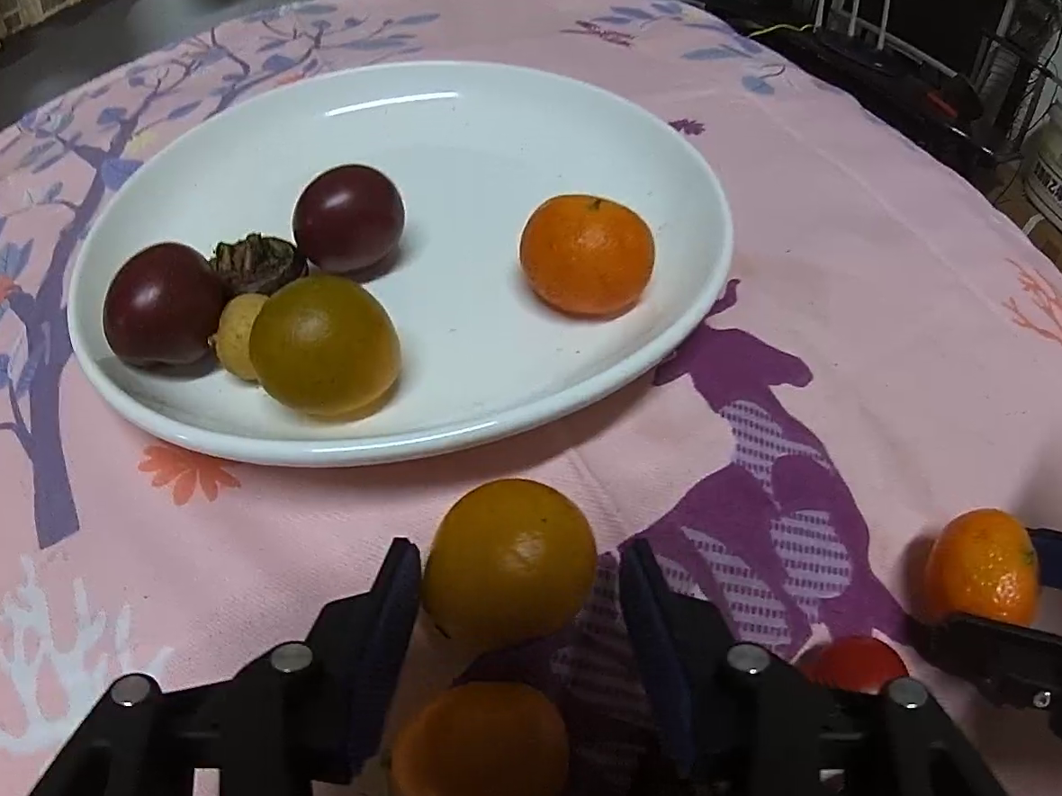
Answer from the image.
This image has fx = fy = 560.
Input: Bucketing x into two bins where bin 0 is the left half, which does the part of the pink cloth at pixel (x=893, y=367) fall in, column 0 or column 1?
Output: Column 1
Input: Which vertical line of a 3x3 composition grid lies farther from the pink cloth at pixel (x=893, y=367): left or right?
Output: Left
